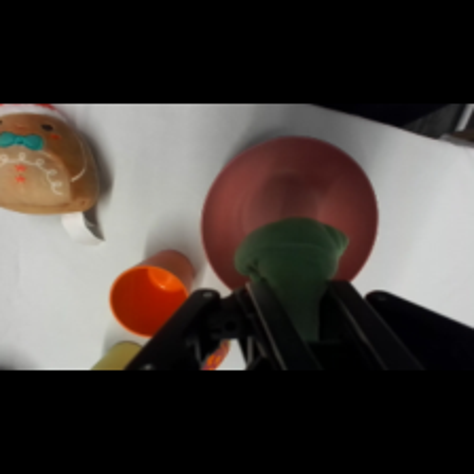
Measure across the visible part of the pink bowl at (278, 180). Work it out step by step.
True size ≈ 16.9 cm
Edges: (203, 217), (376, 204)
Apparent size = √((376 − 203)² + (217 − 204)²) = 173 px
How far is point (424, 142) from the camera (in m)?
0.290
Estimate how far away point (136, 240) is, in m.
0.317
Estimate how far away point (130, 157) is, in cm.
29.3
